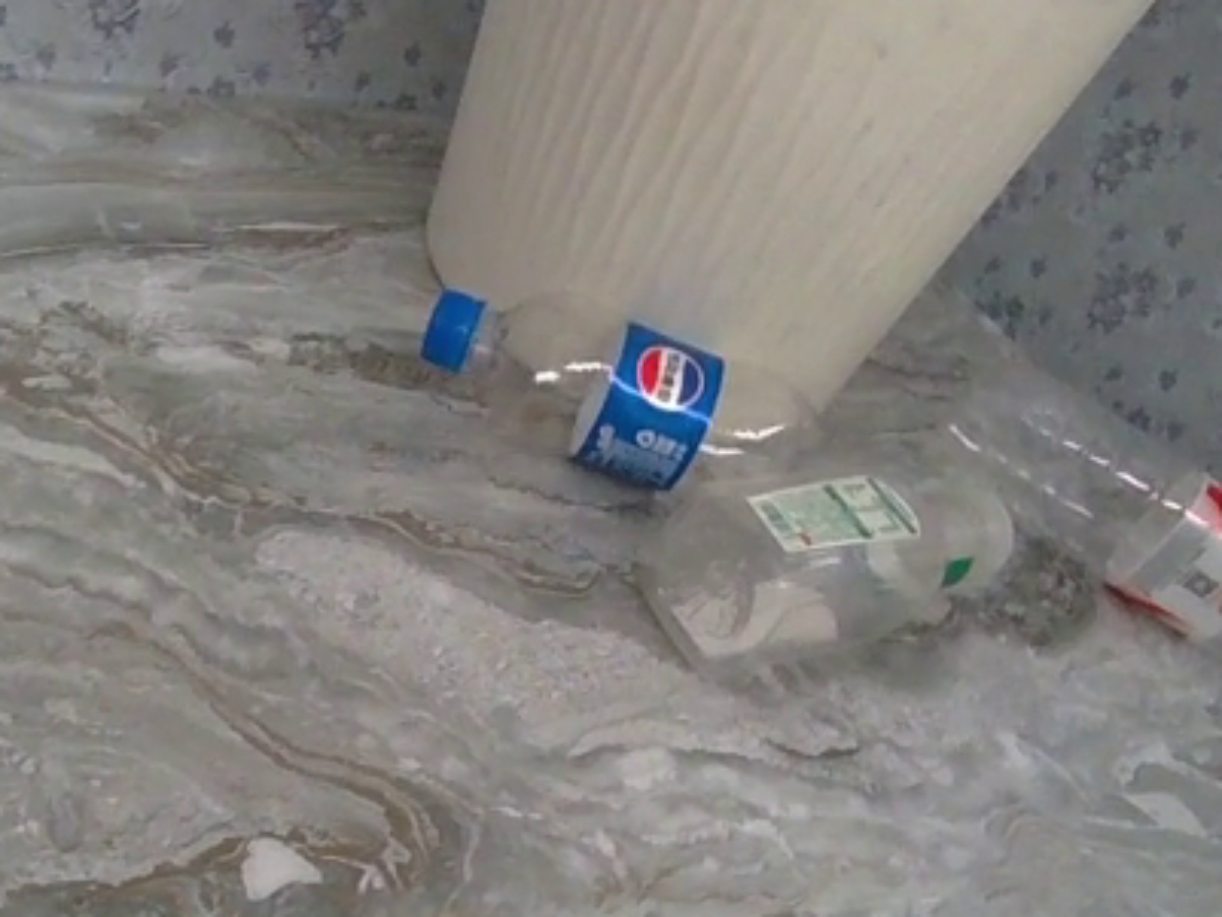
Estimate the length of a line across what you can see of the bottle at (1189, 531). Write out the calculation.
True size ≈ 6.4 cm
Endpoints: (1143, 606), (1220, 482)
Apparent size = √((1220 - 1143)² + (606 - 482)²) = 146 px
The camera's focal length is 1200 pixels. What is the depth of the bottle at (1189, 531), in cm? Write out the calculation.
Depth = focal length · true size / apparent size = 1200 · 6.4 / 146 = 52.6 cm
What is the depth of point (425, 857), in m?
0.345
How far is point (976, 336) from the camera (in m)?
0.715
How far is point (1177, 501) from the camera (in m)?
0.525
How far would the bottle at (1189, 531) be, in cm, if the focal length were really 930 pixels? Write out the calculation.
Depth = focal length · true size / apparent size = 930 · 6.4 / 146 = 40.8 cm
